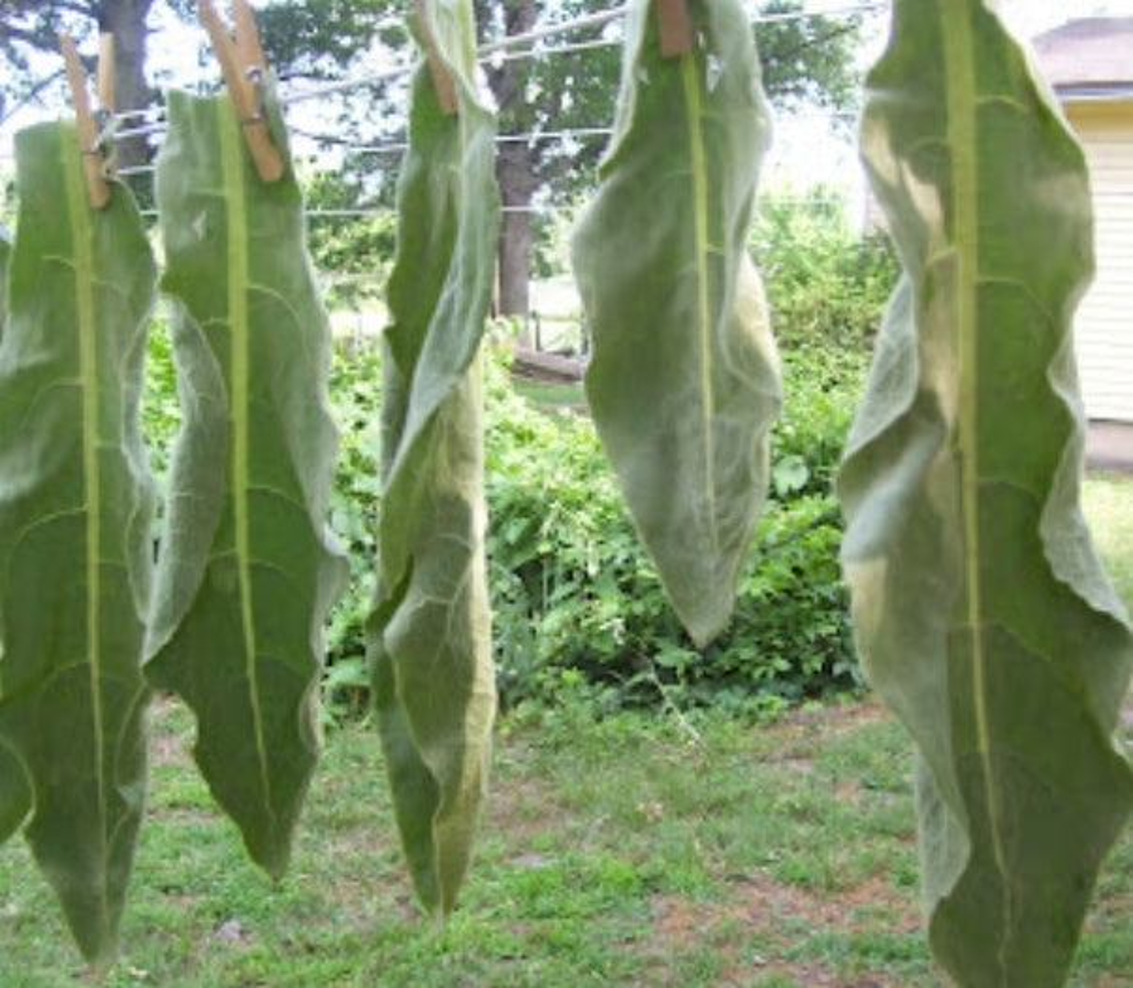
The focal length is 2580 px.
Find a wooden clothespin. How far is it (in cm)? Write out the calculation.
Position in the image: (89, 115)
Edge pixels: (70, 36), (98, 207)
Span in pixels = √((98 - 70)² + (207 - 36)²) = 173 px
True span ≈ 8.2 cm
Depth = focal length · true span / span in pixels = 2580 · 8.2 / 173 = 122.3 cm
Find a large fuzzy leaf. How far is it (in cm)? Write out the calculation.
Position in the image: (241, 477)
Edge pixels: (224, 98), (270, 872)
Span in pixels = √((270 - 224)² + (872 - 98)²) = 775 px
True span ≈ 35.2 cm
Depth = focal length · true span / span in pixels = 2580 · 35.2 / 775 = 117.2 cm
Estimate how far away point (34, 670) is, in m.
1.214
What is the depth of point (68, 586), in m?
1.213
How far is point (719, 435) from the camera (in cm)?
109.1
